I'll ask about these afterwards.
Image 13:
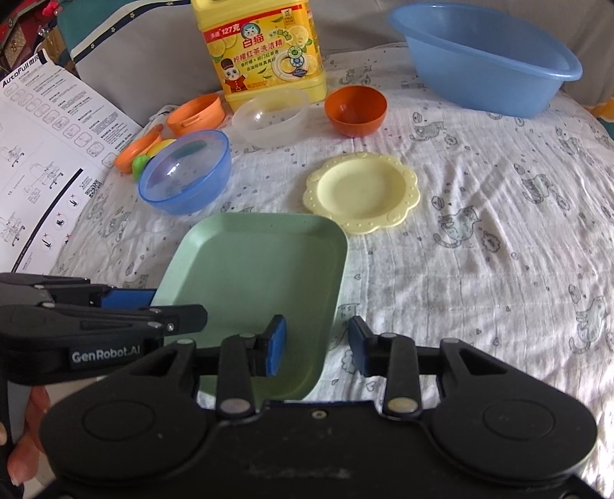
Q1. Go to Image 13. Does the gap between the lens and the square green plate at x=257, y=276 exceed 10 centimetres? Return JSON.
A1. {"result": true}

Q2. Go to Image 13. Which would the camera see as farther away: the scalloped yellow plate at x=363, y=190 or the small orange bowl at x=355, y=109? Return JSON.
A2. {"result": "small orange bowl"}

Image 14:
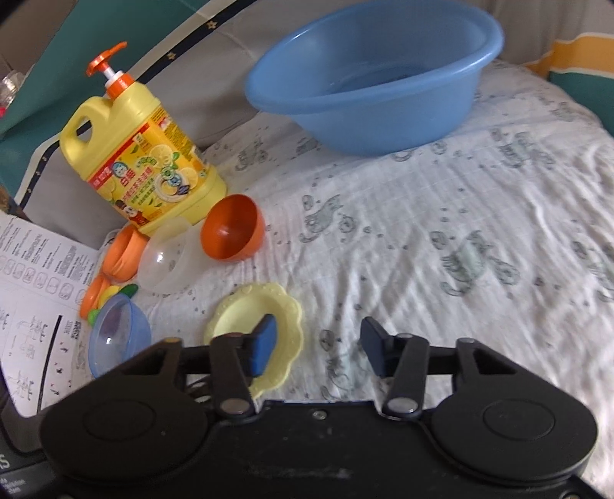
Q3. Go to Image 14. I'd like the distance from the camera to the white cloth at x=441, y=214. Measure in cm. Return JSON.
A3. {"result_cm": 19.9}

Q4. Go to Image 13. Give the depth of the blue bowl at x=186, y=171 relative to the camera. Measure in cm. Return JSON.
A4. {"result_cm": 29.4}

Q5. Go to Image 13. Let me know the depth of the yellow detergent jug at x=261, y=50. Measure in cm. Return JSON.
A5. {"result_cm": 28.9}

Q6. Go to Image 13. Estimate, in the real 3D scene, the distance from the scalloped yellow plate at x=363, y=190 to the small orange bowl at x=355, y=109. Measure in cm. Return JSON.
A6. {"result_cm": 11.9}

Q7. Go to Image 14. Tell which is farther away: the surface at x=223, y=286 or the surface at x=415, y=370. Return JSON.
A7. {"result": "surface at x=223, y=286"}

